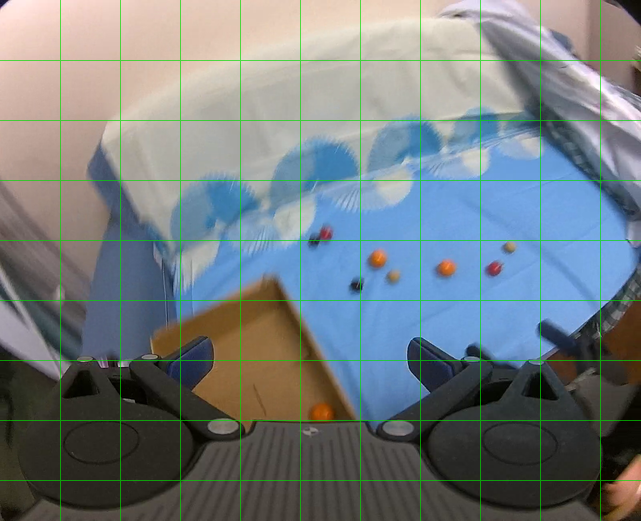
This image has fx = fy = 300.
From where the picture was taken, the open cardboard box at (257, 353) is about 56.8 cm away.
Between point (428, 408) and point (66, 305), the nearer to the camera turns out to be point (428, 408).
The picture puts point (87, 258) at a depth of 95.1 cm.
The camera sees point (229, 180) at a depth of 74.6 cm.
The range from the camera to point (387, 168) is 84.7 cm.
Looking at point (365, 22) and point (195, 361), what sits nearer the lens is point (195, 361).
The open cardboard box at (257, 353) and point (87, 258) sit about 91.2 cm from each other.
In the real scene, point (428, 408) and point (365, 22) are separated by 100.3 cm, point to point.
